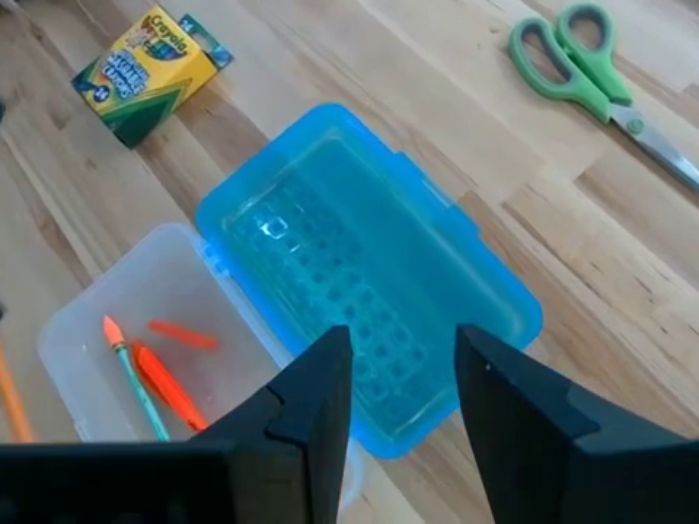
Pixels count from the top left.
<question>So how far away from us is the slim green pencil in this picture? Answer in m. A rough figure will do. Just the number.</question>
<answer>0.34</answer>
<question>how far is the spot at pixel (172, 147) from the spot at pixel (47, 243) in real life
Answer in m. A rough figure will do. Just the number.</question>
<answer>0.13</answer>
